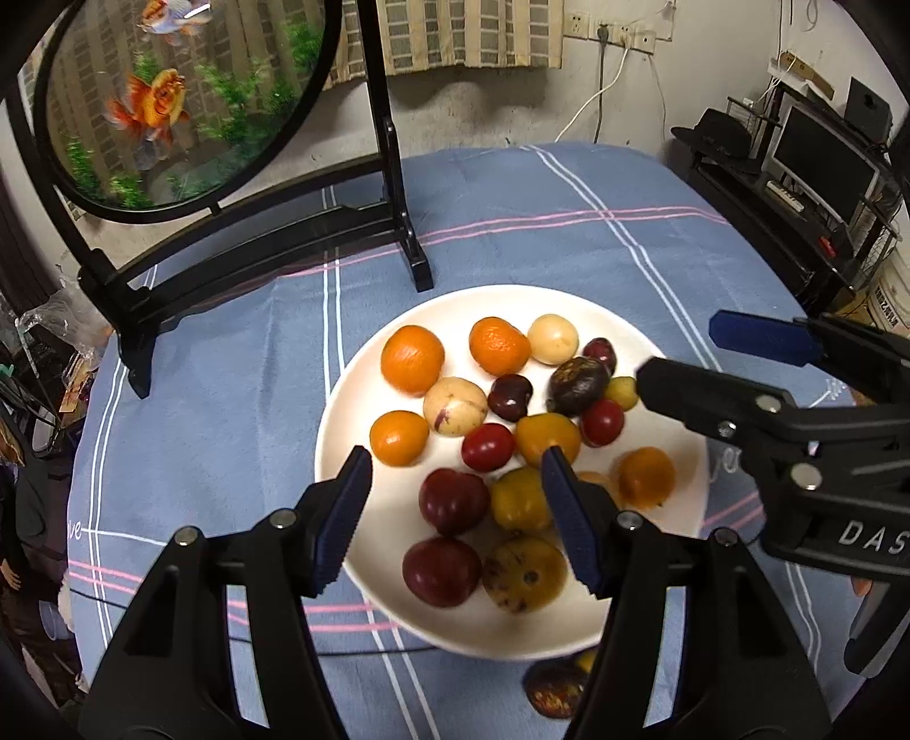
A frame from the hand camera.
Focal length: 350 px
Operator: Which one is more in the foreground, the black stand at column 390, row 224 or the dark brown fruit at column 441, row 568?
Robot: dark brown fruit
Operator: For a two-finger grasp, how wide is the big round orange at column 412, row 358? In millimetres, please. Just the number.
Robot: 40
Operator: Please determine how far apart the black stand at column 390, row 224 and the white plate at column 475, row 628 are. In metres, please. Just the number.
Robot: 0.343
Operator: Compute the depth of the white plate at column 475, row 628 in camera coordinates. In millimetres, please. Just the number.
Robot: 148
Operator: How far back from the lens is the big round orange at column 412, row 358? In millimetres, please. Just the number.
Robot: 219
